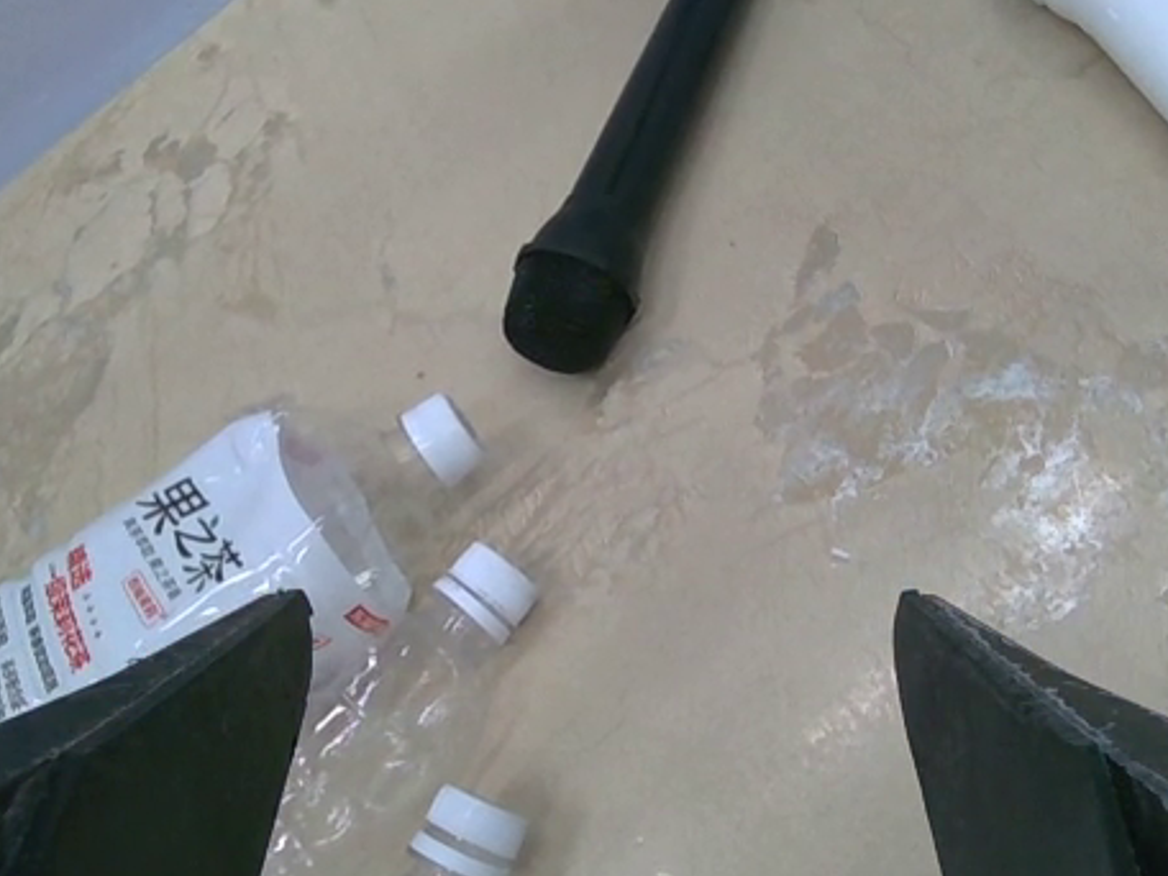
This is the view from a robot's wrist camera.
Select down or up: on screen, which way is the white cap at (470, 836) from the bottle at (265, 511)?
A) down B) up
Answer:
A
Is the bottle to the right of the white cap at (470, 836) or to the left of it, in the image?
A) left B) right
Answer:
A
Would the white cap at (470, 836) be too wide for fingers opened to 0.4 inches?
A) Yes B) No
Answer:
A
